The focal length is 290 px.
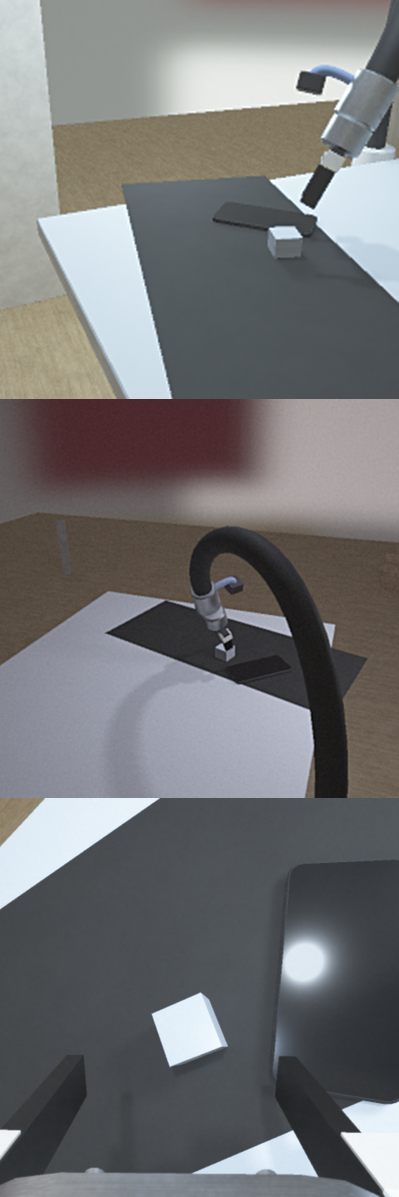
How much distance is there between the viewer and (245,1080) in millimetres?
201

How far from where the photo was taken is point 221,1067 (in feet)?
0.676

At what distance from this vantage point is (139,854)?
0.251 metres

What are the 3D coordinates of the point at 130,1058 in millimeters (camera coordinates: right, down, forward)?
(-53, 47, 222)

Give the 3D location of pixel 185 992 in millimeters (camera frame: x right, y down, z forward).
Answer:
(-11, -4, 221)

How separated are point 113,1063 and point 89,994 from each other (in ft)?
0.199

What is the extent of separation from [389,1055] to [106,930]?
223mm

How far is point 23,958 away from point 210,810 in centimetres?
21.1

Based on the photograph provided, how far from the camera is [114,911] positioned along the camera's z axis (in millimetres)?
247

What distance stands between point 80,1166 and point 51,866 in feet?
0.875

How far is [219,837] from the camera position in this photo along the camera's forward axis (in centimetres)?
23.6

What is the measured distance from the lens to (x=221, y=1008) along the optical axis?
0.213 meters

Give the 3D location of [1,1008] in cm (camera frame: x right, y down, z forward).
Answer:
(-18.3, 1.0, 25.8)

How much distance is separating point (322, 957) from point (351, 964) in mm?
18

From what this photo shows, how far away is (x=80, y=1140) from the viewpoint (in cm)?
22.0

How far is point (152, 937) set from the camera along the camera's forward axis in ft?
0.771

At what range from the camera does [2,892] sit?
0.922 ft
